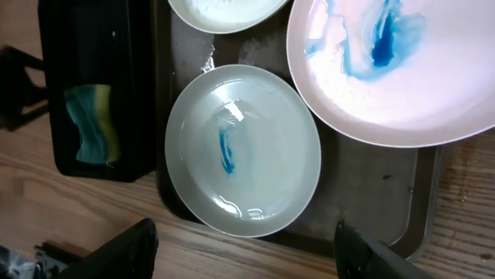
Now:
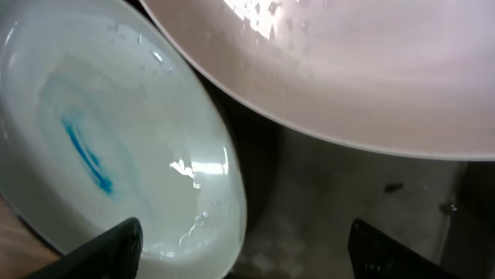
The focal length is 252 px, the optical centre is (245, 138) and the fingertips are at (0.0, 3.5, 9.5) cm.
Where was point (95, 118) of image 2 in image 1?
[241, 131]
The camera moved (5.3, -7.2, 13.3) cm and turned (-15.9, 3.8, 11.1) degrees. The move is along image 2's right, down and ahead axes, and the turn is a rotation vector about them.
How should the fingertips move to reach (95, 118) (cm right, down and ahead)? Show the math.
Match in image 1: (241, 131)
Lens distortion: small
With the camera's turn undone = (241, 131) rotated by (15.9, -3.8, -11.1) degrees = (215, 62)
Parallax in x = 215 - 95 = 120 px
Pixels from centre = 215 - 245 = -30 px
Depth = (focal length · move right - pixels from centre · move ahead) / parallax = (252 · 5.3 - (-30) · 13.3) / 120 = (1335.6 - (-399)) / 120 = 1734.6 / 120 = 14.5 cm
Right of the camera = (x - centre x) · depth / focal length = (95 - 245) · 14.5 / 252 = -8.6 cm
Down from the camera = (y - centre y) · depth / focal length = (118 - 138) · 14.5 / 252 = -1.2 cm
From the fingertips = (right, down, depth) - fingertips = (-8.6, -1.2, 14.5) - (0.0, 3.5, 9.5) = (-8.6, -4.7, 5.0) cm
Would the fingertips close on that exact spot? no
